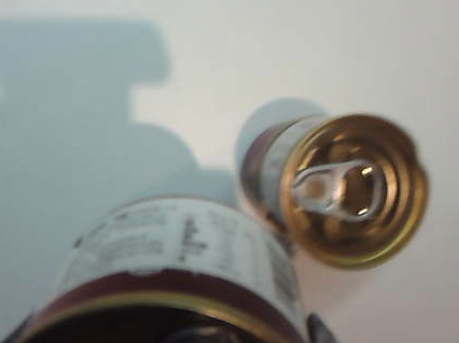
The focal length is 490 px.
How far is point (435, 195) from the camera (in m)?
0.253
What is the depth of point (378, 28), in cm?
24.7
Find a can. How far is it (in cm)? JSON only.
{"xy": [341, 183], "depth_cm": 17.0}
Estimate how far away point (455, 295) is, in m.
0.255
